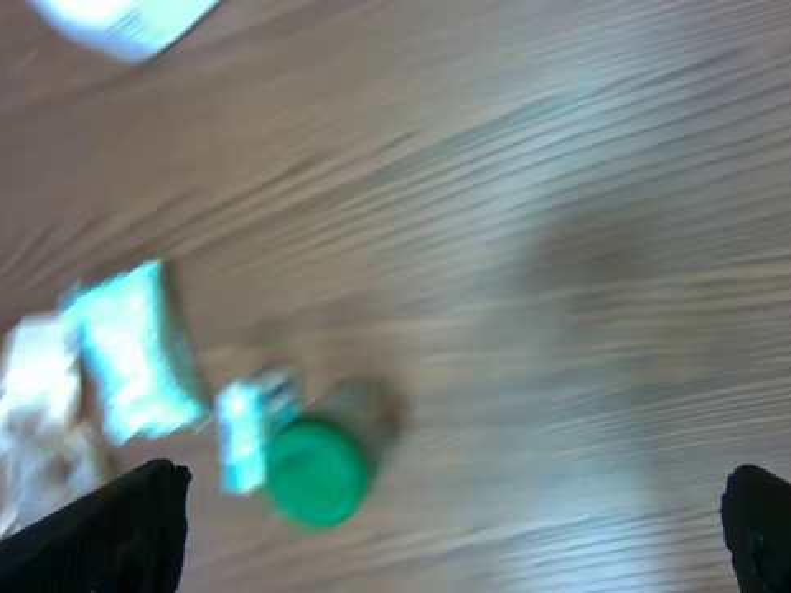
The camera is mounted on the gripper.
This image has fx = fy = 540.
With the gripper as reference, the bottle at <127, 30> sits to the left.
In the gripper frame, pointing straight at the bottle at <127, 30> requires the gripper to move up.
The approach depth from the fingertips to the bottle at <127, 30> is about 12 in.
